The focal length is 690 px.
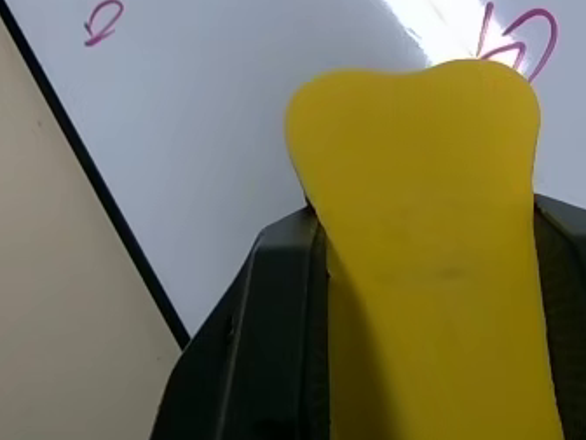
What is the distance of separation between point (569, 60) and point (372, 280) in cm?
12.5

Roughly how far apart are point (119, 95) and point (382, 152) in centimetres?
16.0

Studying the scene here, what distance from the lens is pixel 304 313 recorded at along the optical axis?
73 mm

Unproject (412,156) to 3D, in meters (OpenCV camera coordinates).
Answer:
(0.016, -0.009, 0.093)

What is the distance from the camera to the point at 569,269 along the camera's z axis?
7.7cm

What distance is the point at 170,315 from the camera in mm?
223

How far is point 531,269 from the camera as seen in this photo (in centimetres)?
8.9

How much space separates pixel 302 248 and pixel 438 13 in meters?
0.137

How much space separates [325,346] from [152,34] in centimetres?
17.6

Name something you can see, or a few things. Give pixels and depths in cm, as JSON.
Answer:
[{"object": "eraser", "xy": [426, 269], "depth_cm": 9.0}]

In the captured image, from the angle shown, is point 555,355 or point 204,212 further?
point 204,212

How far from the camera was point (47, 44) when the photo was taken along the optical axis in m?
0.245

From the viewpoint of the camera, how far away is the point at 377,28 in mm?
204

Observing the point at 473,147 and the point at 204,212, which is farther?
the point at 204,212

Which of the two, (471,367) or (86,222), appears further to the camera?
(86,222)

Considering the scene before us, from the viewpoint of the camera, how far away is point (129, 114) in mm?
232

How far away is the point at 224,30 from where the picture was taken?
0.727ft

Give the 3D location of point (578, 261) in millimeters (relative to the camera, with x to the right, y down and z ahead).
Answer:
(32, 5, 76)
